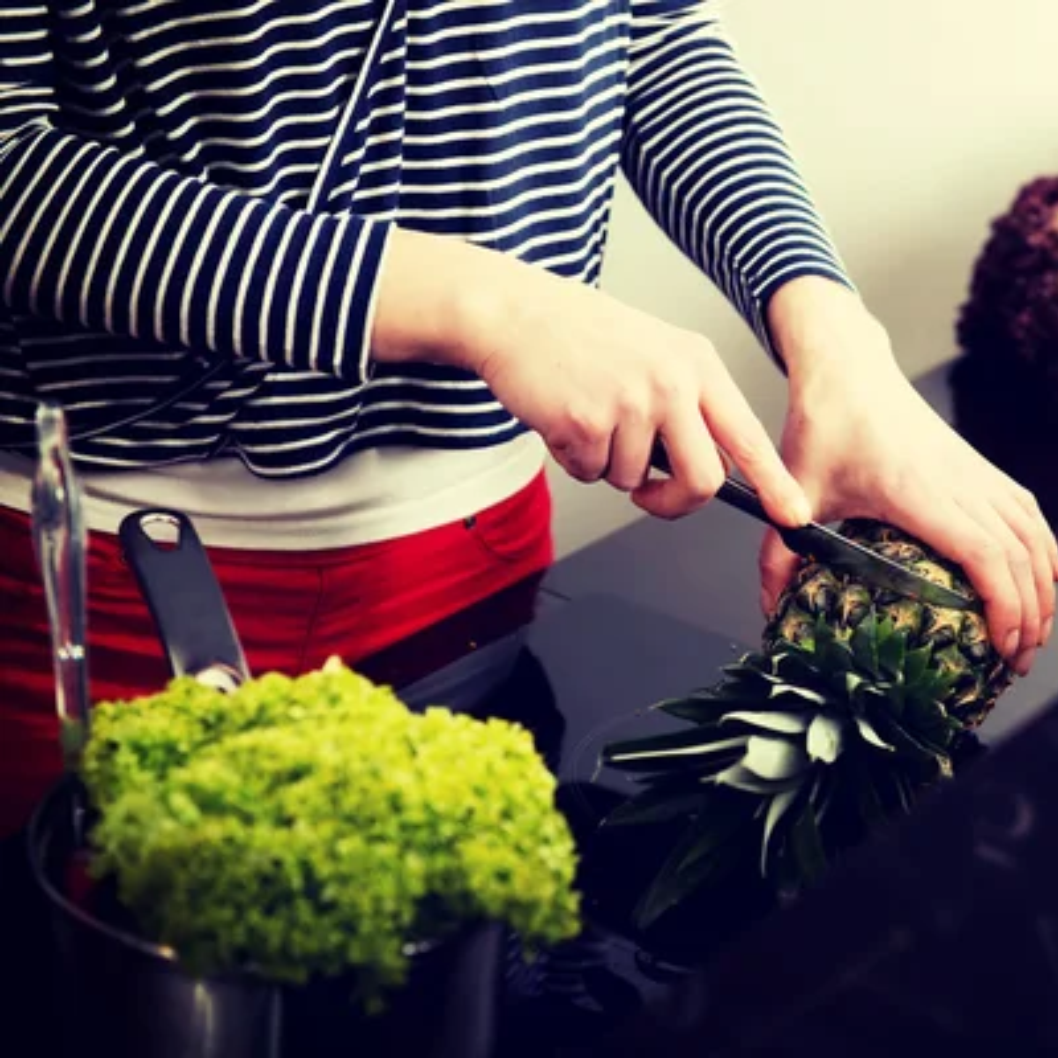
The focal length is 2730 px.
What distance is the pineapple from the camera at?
Roughly 131 centimeters
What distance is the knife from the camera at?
Roughly 146 centimeters
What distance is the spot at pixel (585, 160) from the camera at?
Roughly 166 centimeters
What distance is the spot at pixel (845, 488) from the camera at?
Roughly 154 centimeters
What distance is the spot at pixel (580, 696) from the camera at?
Roughly 149 centimeters
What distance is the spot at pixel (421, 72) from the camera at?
Roughly 156 centimeters
